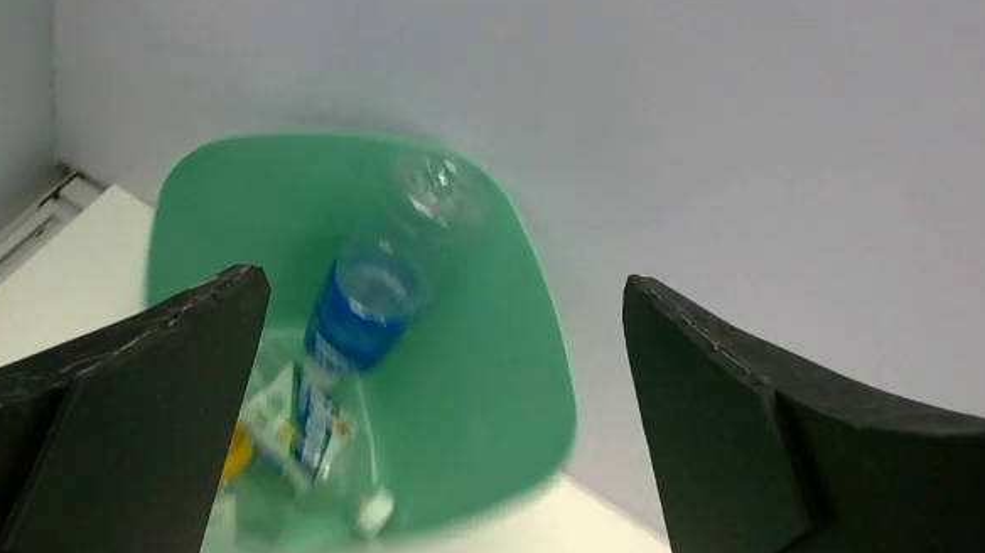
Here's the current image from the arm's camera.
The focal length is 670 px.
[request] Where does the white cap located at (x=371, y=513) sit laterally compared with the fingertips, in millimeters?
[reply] 64 mm to the left
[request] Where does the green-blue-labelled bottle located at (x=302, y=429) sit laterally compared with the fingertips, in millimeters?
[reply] 110 mm to the left
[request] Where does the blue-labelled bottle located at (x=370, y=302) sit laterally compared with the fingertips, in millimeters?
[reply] 64 mm to the left
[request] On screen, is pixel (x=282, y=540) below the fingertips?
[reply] yes
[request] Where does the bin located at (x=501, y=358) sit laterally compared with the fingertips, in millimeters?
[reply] 26 mm to the right
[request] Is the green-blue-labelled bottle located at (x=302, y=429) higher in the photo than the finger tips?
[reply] no
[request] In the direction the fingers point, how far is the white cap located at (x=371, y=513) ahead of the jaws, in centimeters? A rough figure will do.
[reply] 5 cm
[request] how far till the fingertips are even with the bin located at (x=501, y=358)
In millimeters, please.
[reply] 109 mm
